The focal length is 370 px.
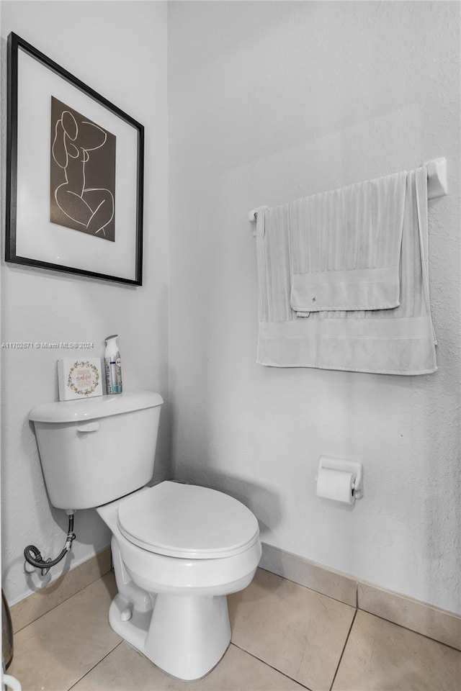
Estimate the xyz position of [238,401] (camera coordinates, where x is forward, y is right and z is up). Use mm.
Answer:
(1438, 29, -215)

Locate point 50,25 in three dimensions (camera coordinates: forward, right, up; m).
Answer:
(1.19, -0.58, 1.02)

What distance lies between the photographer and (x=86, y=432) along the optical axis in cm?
111

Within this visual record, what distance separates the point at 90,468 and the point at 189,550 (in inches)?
16.4

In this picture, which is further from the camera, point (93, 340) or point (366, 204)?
point (93, 340)

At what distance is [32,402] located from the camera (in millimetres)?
1151

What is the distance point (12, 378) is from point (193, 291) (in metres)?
0.75

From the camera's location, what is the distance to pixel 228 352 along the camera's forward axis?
1.47 metres

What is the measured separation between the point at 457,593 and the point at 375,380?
64 cm

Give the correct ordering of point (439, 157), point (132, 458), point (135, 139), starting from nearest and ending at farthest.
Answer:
1. point (439, 157)
2. point (132, 458)
3. point (135, 139)

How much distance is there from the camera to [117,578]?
1.20m

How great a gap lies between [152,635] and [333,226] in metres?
1.30

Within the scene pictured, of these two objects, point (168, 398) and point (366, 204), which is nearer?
point (366, 204)

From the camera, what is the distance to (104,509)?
118 centimetres

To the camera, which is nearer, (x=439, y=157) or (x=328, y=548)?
(x=439, y=157)

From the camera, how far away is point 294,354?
4.08ft

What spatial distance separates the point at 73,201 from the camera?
4.09 ft

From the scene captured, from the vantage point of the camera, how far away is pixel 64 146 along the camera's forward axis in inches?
47.8

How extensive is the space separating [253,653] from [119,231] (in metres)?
1.44

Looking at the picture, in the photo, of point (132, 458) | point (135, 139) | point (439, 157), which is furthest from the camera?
point (135, 139)

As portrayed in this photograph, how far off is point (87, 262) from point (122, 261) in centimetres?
16

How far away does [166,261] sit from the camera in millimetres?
1652

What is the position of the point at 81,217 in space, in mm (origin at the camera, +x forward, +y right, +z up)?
(1274, -509, 438)
